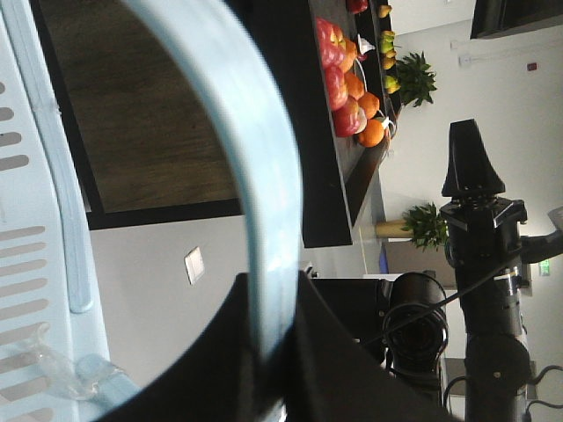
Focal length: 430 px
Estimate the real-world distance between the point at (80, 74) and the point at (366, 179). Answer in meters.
0.775

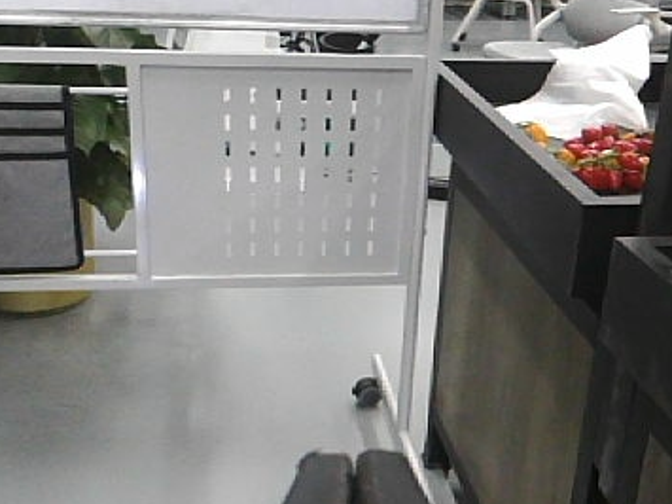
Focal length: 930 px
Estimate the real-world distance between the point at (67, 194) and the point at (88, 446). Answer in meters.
0.581

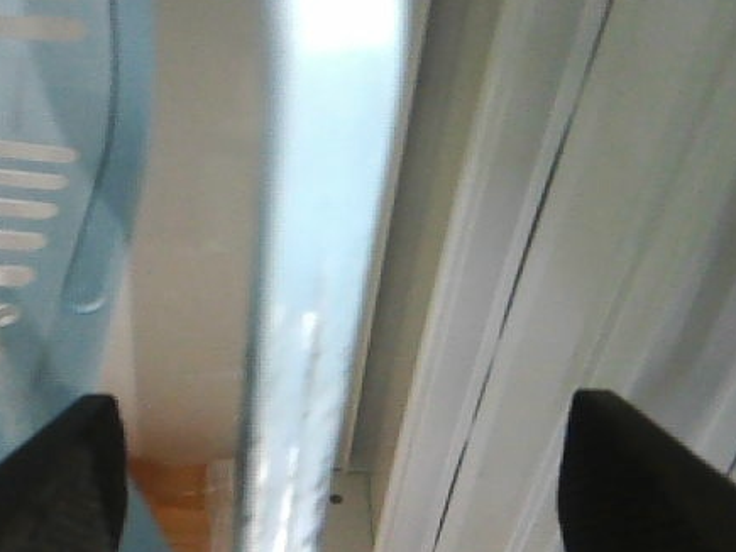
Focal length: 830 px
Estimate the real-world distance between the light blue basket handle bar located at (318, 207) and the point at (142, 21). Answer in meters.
0.276

